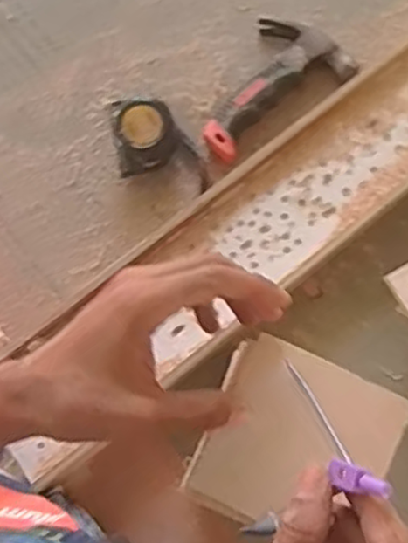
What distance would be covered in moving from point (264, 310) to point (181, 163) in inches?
10.56

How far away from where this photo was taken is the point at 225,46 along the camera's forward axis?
26.02 inches

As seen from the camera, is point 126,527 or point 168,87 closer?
point 126,527

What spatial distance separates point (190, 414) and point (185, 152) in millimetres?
320

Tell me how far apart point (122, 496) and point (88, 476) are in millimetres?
32

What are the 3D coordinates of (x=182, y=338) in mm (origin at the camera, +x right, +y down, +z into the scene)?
(-18, 56, 587)

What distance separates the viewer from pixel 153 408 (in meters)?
0.370

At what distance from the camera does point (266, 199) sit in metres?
0.605

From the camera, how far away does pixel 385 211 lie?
595mm

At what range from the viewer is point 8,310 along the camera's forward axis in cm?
61.4

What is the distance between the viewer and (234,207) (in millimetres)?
609

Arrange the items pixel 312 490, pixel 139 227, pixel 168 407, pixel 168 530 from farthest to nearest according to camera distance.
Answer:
pixel 139 227
pixel 168 530
pixel 168 407
pixel 312 490

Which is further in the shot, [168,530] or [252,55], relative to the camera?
[252,55]

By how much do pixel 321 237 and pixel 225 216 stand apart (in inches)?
3.41

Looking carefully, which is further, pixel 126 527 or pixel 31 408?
pixel 126 527

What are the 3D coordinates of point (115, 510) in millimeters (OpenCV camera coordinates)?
(-70, 192, 572)

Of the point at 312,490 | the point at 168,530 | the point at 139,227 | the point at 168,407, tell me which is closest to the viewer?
the point at 312,490

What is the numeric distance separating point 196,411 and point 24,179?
355 mm

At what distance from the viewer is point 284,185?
23.86 inches

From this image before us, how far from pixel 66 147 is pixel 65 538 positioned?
349mm

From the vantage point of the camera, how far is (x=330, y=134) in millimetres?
613

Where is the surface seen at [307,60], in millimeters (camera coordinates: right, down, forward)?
(98, -198, 630)

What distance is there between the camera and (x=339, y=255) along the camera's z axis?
1.991 feet
